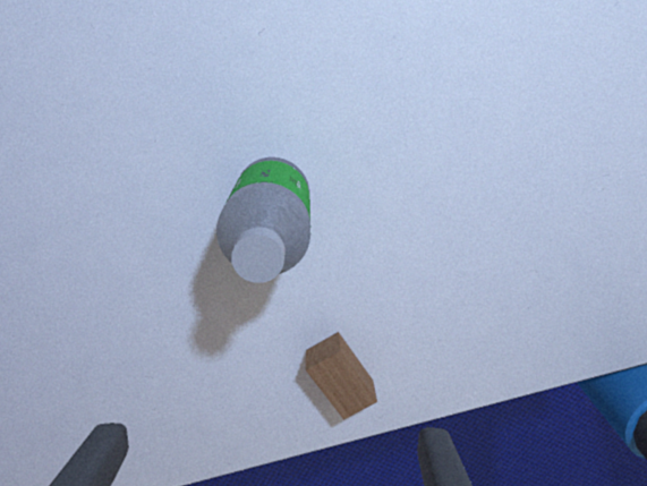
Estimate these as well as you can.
| farther object (the bottle at (266, 220) | the point at (272, 281)) | The point at (272, 281) |
| the block at (340, 376) distance to camera | 46 cm |
| proximity winner the point at (278, 264) vs the point at (329, 129) | The point at (278, 264) |
